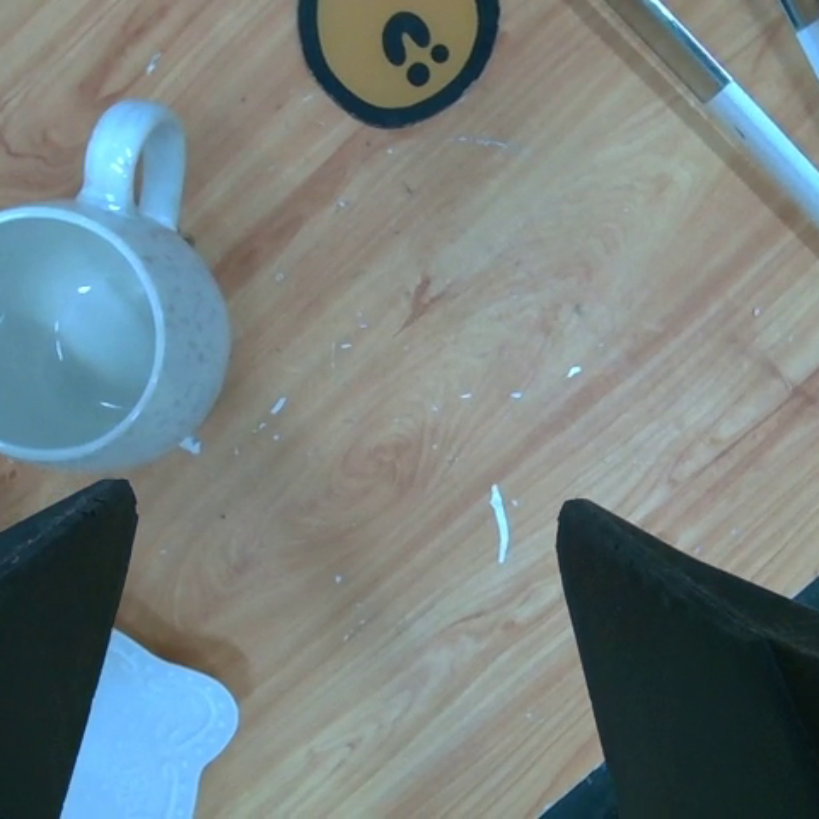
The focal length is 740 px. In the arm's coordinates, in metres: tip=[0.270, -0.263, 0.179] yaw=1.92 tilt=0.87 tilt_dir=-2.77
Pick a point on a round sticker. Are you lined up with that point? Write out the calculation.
Round sticker: pixel (400, 48)
Where the gripper would land if lowered straight down: (361, 458)
Offset right in the image ≈ 0.014 m
Offset up in the image ≈ 0.169 m
Image right, in the arm's axes = (cos(yaw), sin(yaw)) = (cos(1.92), sin(1.92)) = (-0.342, 0.940)
Image up, in the arm's axes = (-sin(yaw), cos(yaw)) = (-0.940, -0.342)
Move = offset right · image right + offset up · image up = 0.014 · (-0.342, 0.940) + 0.169 · (-0.940, -0.342) = (-0.164, -0.045) m
Target = tip + move = (0.270, -0.263) + (-0.164, -0.045) = (0.106, -0.308) m
Distance to move = √((-0.164)² + (-0.045)²) = 0.170 m
Lined up (within 0.02 m)? 0.170 ≥ 0.02, so no
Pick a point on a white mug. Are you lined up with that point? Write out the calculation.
White mug: pixel (72, 333)
Where the gripper would land if lowered straight down: (361, 458)
Offset right in the image ≈ -0.119 m
Offset up in the image ≈ 0.050 m
Image right, in the arm's axes = (cos(yaw), sin(yaw)) = (cos(1.92), sin(1.92)) = (-0.342, 0.940)
Image up, in the arm's axes = (-sin(yaw), cos(yaw)) = (-0.940, -0.342)
Move = offset right · image right + offset up · image up = -0.119 · (-0.342, 0.940) + 0.050 · (-0.940, -0.342) = (-0.006, -0.129) m
Target = tip + move = (0.270, -0.263) + (-0.006, -0.129) = (0.264, -0.392) m
Distance to move = √((-0.006)² + (-0.129)²) = 0.129 m
Lined up (within 0.02 m)? 0.129 ≥ 0.02, so no
